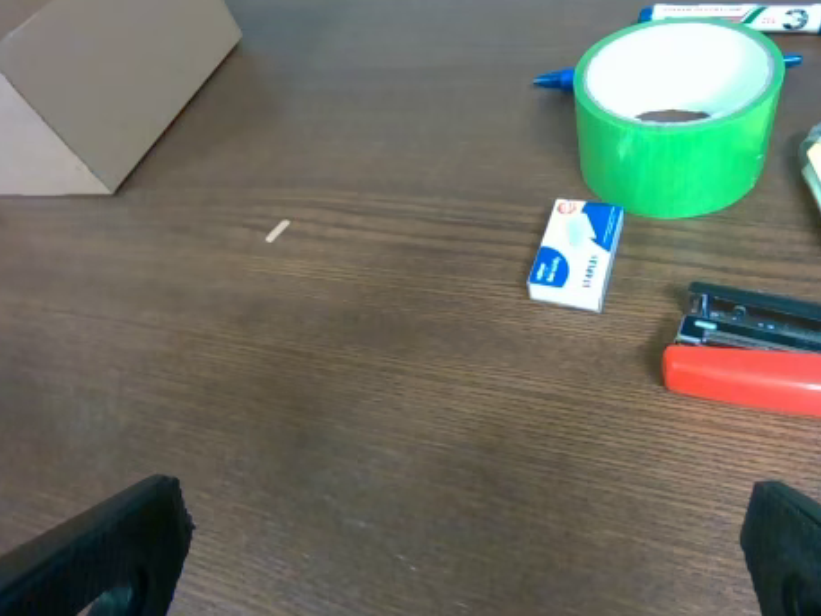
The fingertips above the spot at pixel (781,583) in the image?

Yes.

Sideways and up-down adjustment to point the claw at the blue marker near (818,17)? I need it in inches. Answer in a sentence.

Lining up the fingers on the blue marker near (818,17) means moving them 7.7 inches right and 3.0 inches up.

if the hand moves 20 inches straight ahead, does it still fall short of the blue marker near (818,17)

No

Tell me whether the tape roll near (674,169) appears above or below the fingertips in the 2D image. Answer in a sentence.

The tape roll near (674,169) appears above the fingertips in the 2D image.

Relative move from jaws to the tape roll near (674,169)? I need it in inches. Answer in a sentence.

The gripper-frame move from the fingertips to the tape roll is 3.5 inches right, 0.6 inches up and 7.1 inches forward.

